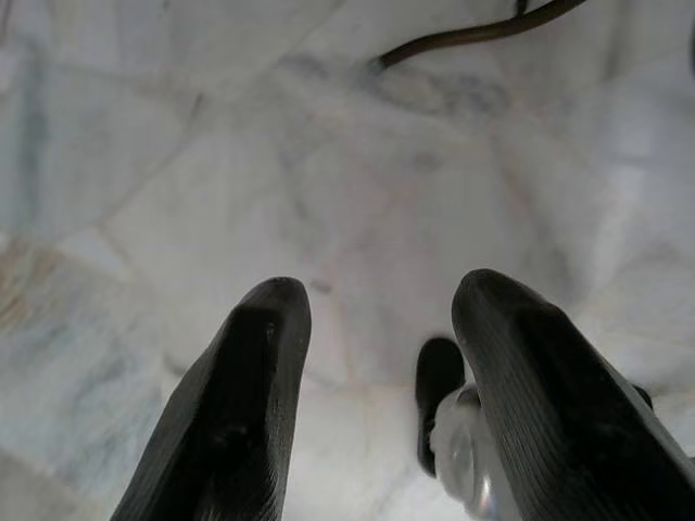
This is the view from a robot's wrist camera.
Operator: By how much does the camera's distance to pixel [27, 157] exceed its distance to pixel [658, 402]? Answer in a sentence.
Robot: The camera's distance to pixel [27, 157] is greater than its distance to pixel [658, 402] by 194 mm.
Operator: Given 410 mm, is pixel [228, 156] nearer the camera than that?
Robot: no
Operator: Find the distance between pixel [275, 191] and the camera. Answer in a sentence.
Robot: Pixel [275, 191] lies at roughly 760 mm from the camera.
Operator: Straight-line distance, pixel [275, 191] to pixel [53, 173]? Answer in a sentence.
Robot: distance from pixel [275, 191] to pixel [53, 173] is roughly 440 mm
